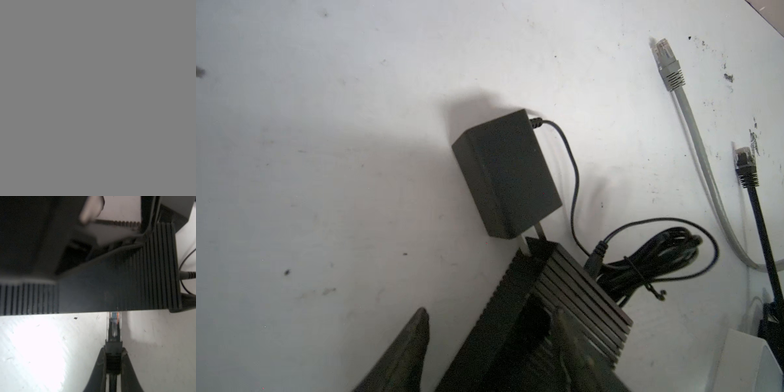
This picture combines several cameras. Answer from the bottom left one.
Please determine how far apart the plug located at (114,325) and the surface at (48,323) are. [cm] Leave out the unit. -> 5.5
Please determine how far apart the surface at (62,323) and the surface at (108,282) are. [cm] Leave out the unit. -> 5.4
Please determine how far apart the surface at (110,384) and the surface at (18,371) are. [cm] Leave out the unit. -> 7.2
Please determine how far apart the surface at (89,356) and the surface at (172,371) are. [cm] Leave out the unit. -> 7.7
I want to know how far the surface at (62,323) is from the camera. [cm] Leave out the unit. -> 10.0
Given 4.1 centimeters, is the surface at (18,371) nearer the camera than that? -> no
